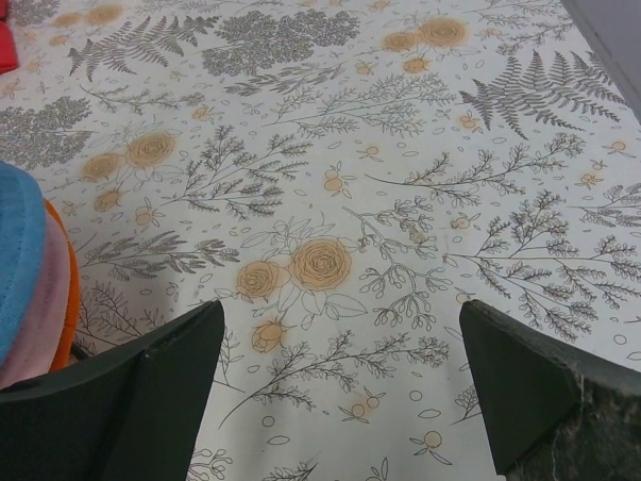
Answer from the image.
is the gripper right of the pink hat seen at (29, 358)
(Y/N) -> Y.
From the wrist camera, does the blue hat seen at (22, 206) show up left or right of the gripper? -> Left.
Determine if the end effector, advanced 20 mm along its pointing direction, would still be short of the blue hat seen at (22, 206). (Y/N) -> Y.
